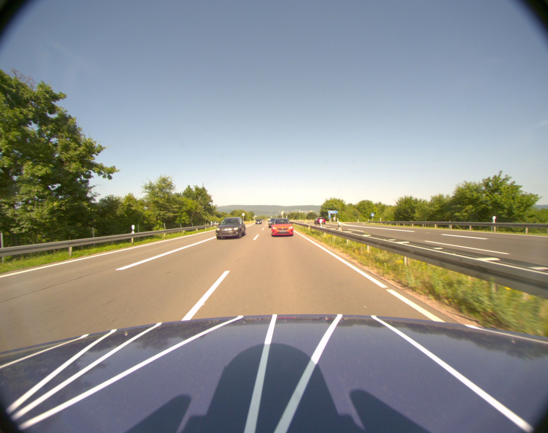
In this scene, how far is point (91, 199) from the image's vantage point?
1173cm

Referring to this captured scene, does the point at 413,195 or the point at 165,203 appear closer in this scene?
the point at 165,203

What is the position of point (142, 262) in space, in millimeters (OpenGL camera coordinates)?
(-5382, -1794, -7836)

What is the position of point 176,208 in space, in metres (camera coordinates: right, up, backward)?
(-13.42, 1.40, -26.14)

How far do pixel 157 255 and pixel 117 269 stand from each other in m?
2.41

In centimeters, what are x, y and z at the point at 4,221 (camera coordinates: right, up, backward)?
(-1225, -12, -873)

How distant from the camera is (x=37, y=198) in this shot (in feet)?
29.4

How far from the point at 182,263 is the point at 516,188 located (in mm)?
31856

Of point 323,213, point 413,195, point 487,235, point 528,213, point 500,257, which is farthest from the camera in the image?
point 323,213

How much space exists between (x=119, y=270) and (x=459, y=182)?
31742mm

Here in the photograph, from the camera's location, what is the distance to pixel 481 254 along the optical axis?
318 inches

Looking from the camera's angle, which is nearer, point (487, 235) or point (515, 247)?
point (515, 247)

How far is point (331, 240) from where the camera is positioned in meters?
10.7

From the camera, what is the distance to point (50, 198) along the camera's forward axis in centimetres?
1002

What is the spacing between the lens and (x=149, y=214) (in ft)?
65.6

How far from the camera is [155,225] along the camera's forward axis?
71.3 ft

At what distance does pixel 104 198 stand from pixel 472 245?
25200 millimetres

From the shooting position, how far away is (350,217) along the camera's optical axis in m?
72.8

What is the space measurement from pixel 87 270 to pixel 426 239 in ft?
59.0

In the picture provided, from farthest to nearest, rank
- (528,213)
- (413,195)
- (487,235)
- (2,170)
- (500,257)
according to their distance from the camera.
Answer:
(413,195)
(528,213)
(487,235)
(2,170)
(500,257)

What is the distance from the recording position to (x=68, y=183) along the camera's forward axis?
1052 cm

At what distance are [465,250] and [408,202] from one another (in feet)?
100

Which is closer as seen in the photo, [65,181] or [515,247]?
[515,247]
